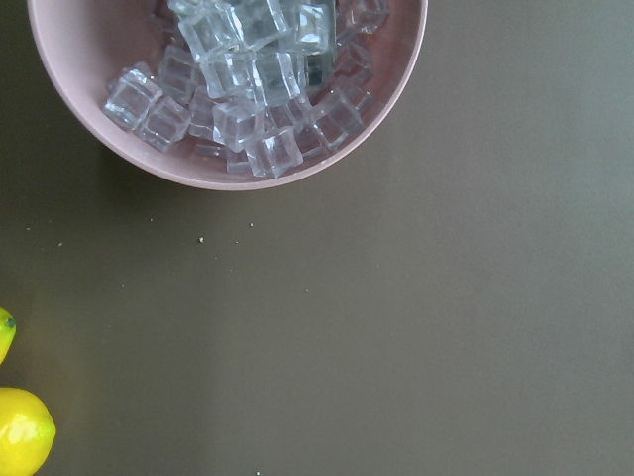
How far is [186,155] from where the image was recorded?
0.934 feet

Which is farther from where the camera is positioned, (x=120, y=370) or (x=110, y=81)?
(x=120, y=370)

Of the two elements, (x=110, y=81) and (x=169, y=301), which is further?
(x=169, y=301)

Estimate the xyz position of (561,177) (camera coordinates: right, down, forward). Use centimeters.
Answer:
(18.1, -4.4, 34.2)

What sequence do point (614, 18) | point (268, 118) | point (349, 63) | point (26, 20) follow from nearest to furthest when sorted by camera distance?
point (268, 118) < point (349, 63) < point (26, 20) < point (614, 18)

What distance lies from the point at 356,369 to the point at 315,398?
3.7 centimetres

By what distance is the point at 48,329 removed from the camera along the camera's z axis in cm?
32.7

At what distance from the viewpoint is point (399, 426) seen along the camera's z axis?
34.4 centimetres

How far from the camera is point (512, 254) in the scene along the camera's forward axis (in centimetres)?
34.2

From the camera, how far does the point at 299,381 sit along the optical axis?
1.110 feet

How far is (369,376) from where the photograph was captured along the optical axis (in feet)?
1.118

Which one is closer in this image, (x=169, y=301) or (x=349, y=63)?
(x=349, y=63)

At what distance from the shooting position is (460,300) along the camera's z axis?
342 mm

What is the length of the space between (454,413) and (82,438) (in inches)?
10.80

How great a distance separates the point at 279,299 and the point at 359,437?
120 mm

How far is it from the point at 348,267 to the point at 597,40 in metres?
0.251

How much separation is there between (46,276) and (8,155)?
0.089 m

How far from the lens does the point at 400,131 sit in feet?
1.097

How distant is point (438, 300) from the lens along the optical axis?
34.1 cm

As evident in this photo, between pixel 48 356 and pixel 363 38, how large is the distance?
1.011ft

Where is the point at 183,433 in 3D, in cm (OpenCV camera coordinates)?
(-9.9, 14.5, 33.6)

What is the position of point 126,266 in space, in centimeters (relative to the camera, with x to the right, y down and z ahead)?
(-13.7, 2.1, 32.8)

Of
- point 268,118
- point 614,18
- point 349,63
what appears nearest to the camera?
point 268,118
